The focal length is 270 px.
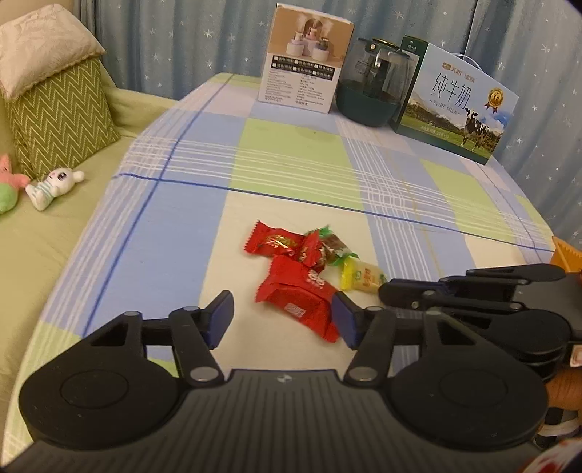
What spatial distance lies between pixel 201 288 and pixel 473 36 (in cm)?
81.3

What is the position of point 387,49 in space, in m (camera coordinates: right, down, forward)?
(0.181, -0.316, 0.375)

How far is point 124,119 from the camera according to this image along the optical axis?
867mm

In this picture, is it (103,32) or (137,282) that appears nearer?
(137,282)

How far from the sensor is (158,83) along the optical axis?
0.904 meters

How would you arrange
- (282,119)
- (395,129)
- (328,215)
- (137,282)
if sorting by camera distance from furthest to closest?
(395,129)
(282,119)
(328,215)
(137,282)

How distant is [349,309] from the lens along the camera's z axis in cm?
11.2

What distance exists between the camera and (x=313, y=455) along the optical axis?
37 mm

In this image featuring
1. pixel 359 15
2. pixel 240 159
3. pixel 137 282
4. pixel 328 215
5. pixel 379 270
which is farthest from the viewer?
pixel 359 15

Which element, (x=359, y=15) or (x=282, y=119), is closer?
(x=282, y=119)

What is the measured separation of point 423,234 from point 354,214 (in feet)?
0.293

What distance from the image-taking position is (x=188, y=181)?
0.271 m

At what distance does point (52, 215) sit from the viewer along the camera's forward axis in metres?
0.570

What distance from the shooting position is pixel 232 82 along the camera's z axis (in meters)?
0.520

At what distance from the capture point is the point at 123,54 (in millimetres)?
833

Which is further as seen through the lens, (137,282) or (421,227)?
(421,227)

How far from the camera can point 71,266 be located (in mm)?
176

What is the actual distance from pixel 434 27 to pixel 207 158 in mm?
645

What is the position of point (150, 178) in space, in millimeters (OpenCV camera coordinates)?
(-144, -55, 265)

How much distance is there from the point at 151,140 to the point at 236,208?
6.47 inches

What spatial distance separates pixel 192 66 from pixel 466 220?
39.19 inches

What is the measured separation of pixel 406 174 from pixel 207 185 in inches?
11.13

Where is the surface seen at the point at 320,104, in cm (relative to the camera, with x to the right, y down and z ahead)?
(6.6, -23.0, 46.1)
